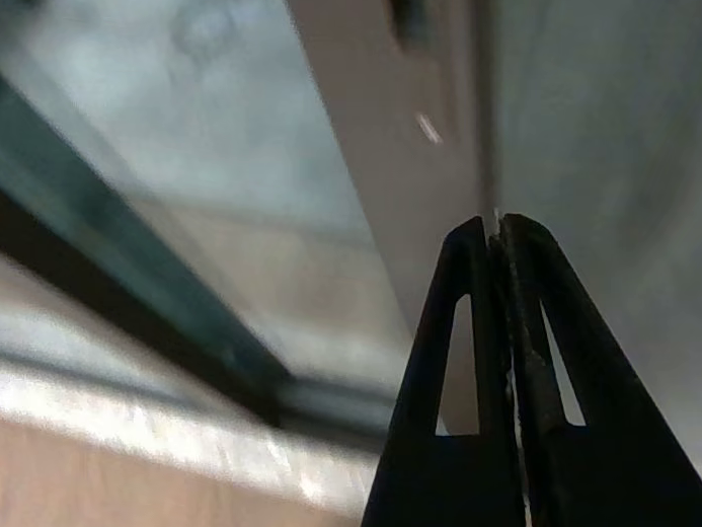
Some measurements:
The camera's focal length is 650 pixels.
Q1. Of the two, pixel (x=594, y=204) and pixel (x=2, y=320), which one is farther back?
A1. Pixel (x=2, y=320)

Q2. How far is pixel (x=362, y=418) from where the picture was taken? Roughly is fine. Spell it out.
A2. One hundred sixteen centimetres

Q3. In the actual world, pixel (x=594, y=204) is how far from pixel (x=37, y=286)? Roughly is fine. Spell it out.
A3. One hundred centimetres

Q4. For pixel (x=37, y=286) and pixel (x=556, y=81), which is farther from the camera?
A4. Pixel (x=556, y=81)

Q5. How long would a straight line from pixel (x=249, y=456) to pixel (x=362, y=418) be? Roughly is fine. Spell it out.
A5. Twenty-two centimetres

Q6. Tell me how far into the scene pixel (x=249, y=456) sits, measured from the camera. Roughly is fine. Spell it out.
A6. One hundred twenty-two centimetres

